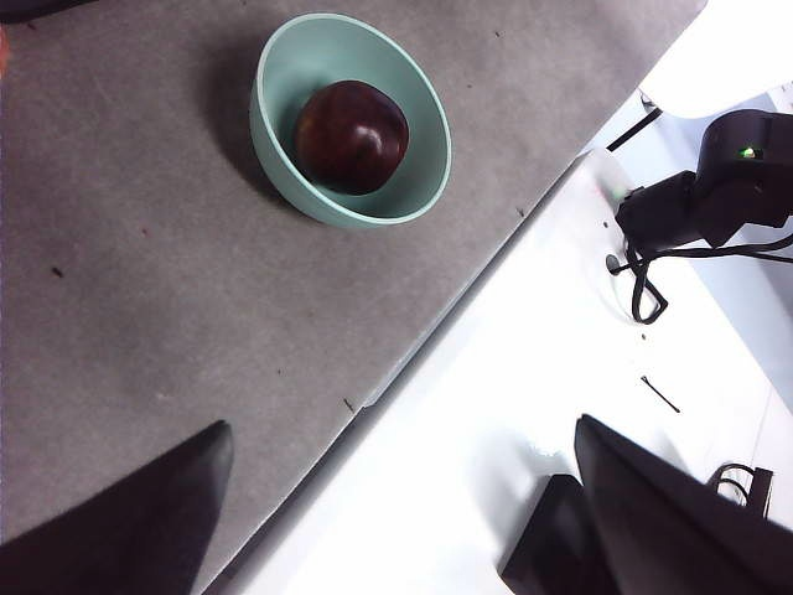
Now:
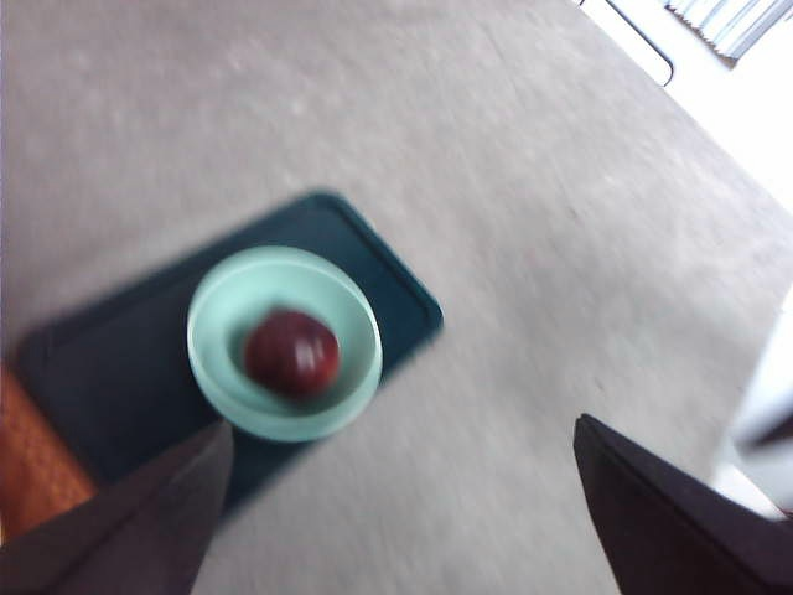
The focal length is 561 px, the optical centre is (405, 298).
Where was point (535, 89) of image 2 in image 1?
out of view
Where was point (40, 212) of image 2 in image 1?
out of view
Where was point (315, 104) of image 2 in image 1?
out of view
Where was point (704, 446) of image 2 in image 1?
[587, 122]
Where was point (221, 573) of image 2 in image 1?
[51, 67]
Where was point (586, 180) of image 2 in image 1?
out of view
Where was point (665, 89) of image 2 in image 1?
out of view
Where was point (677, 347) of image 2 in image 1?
[577, 31]
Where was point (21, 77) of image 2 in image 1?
out of view
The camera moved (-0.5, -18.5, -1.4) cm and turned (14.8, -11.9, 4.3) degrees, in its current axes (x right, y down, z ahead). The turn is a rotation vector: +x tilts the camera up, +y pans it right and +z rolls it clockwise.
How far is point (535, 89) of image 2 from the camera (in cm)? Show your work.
Same point in image 1: out of view, so can't triangulate
Estimated depth ~ 71.0 cm
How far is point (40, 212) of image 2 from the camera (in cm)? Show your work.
Same point in image 1: out of view, so can't triangulate
Estimated depth ~ 39.4 cm
